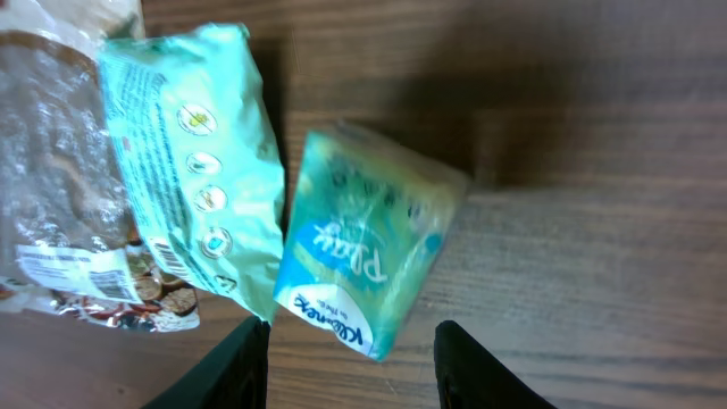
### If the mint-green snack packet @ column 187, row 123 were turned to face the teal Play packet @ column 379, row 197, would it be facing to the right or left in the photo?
right

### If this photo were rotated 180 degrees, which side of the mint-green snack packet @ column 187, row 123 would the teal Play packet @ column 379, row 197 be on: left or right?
left

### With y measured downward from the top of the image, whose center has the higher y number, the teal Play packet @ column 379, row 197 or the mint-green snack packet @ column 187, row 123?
the teal Play packet

